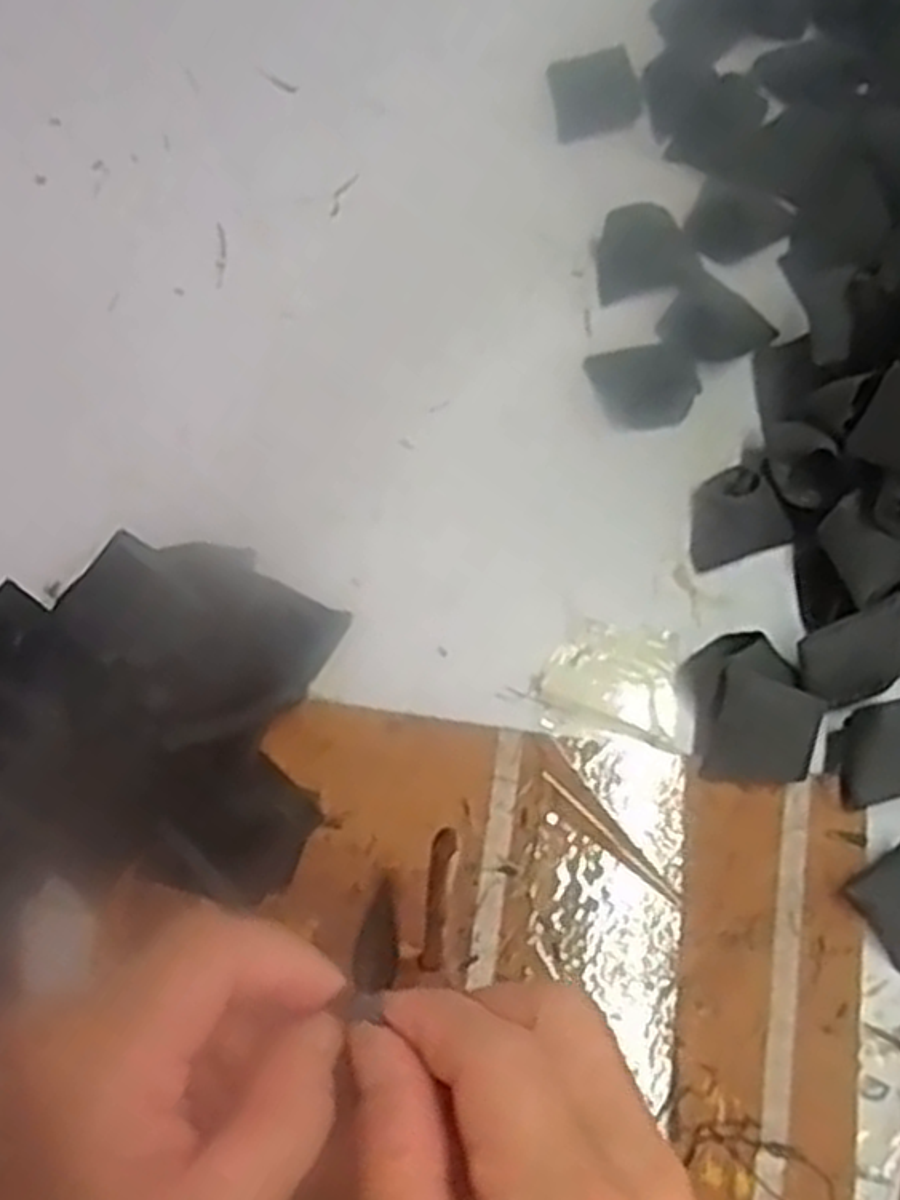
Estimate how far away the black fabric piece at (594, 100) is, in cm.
52.7
